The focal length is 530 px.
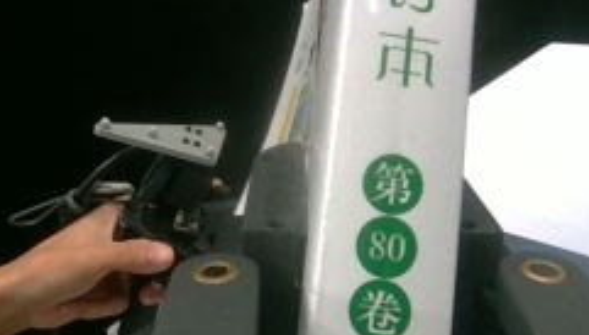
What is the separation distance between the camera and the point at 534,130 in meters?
0.412

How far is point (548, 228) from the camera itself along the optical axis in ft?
1.036

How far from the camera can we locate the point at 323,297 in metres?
0.070

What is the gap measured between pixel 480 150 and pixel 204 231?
223 millimetres

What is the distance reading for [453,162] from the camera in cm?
7.2

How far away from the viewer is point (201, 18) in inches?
43.41

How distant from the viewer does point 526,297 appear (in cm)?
6.8

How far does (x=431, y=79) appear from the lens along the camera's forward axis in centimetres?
7.2

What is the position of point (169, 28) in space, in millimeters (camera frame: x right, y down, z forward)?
(-256, -286, 1081)

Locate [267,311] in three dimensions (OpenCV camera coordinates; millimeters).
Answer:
(-4, 21, 79)

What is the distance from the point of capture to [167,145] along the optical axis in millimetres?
321

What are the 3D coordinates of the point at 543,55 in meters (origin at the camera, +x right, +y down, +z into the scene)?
(0.247, -0.112, 0.521)

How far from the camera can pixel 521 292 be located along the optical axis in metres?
0.069

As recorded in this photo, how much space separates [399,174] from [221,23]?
1109mm

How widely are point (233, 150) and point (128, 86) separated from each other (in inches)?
10.48

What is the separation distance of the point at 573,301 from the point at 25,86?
1094 mm

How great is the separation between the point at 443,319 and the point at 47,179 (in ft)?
3.645

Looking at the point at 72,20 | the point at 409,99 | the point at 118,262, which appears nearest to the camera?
the point at 409,99

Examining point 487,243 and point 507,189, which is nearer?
point 487,243

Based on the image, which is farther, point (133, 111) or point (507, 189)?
point (133, 111)

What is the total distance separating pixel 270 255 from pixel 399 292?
0.020m

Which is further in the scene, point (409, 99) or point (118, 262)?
point (118, 262)

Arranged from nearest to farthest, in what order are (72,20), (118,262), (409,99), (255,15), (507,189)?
1. (409,99)
2. (118,262)
3. (507,189)
4. (72,20)
5. (255,15)
